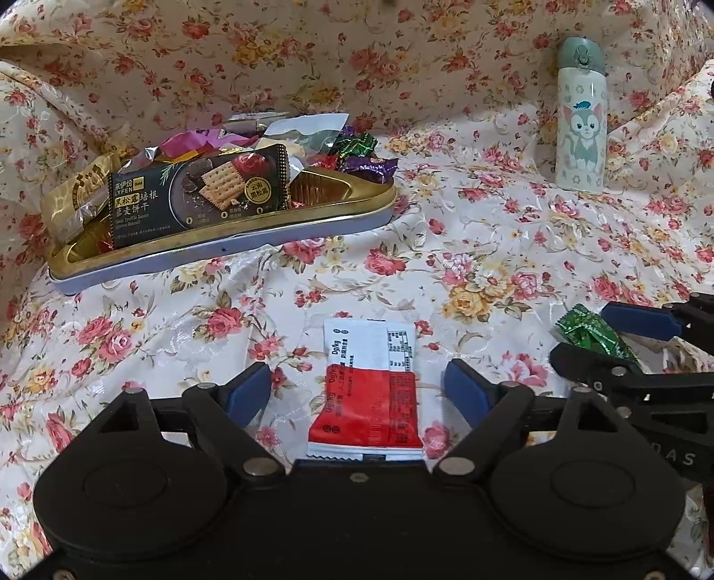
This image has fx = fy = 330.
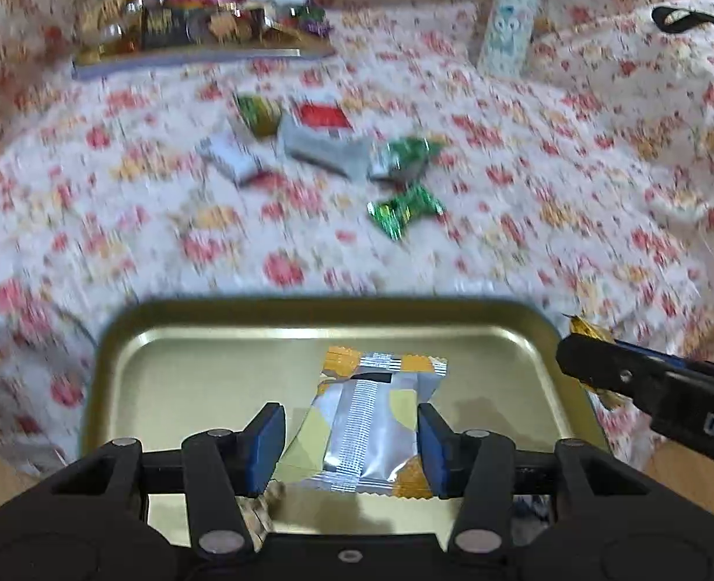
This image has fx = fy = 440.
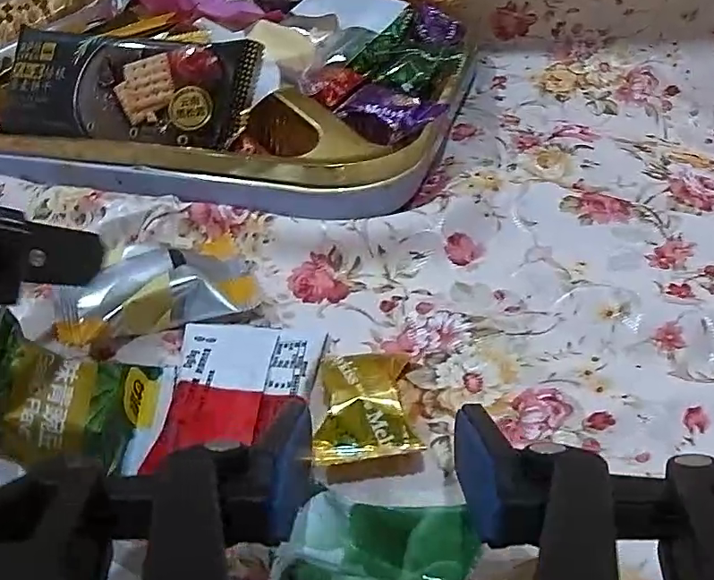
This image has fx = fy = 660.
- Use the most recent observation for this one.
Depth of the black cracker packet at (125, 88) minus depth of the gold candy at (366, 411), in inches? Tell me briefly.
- Around 3.6 inches deeper.
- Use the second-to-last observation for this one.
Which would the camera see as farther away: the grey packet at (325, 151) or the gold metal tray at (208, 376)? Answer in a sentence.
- The more distant is the grey packet.
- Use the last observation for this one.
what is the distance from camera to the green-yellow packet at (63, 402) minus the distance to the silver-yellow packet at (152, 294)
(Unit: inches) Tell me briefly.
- Roughly -1.9 inches.
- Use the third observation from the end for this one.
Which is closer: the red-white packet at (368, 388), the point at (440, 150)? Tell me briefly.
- The red-white packet at (368, 388).
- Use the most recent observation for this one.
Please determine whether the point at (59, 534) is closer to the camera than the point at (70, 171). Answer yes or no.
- yes
